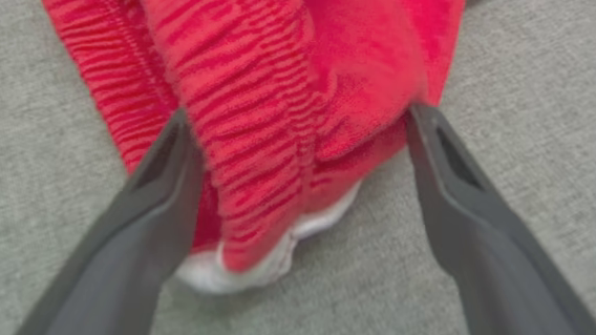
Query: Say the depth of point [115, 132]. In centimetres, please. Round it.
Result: 13 cm.
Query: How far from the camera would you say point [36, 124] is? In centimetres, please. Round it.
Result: 14 cm.
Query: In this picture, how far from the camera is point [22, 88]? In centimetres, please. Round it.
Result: 14 cm.
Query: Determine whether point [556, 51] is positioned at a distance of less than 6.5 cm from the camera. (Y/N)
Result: N.
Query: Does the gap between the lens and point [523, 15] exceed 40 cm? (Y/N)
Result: N.
